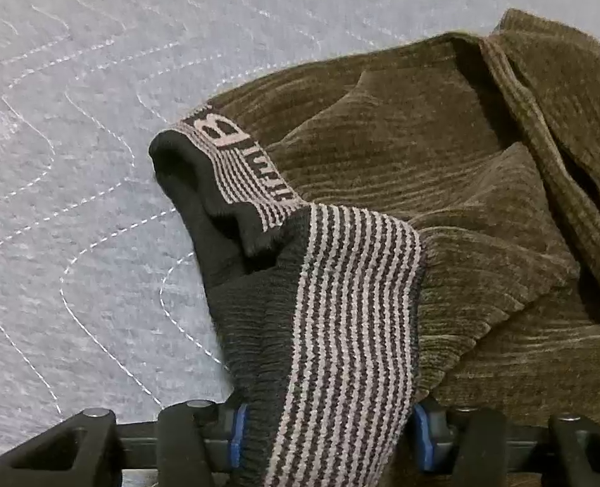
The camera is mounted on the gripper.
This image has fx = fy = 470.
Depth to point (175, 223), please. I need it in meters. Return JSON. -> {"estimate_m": 0.248}
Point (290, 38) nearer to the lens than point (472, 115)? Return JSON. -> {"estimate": false}
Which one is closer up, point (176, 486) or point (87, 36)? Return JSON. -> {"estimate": "point (176, 486)"}
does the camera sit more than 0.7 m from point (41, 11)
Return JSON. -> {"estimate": false}
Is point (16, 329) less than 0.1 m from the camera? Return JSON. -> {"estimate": false}
